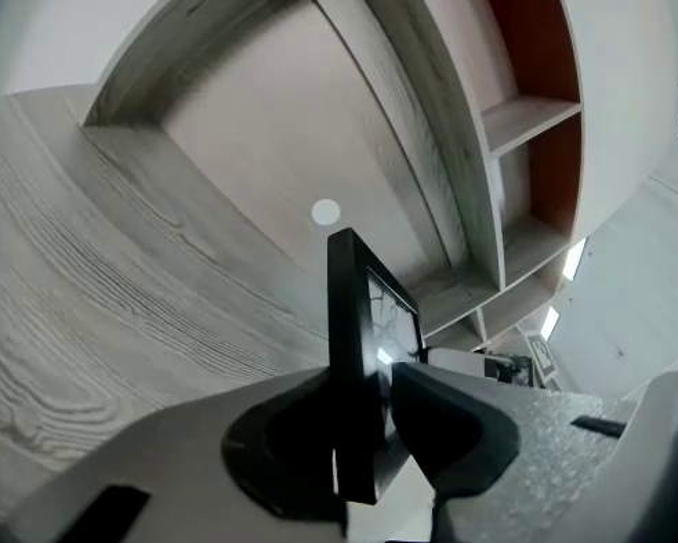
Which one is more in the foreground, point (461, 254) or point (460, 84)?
point (460, 84)
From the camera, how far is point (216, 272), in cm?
22.6 cm
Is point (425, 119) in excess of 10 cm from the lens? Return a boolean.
true
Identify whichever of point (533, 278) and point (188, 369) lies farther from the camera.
point (533, 278)
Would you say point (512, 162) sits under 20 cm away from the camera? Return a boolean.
false
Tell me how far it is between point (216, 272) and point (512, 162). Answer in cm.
55.4 cm
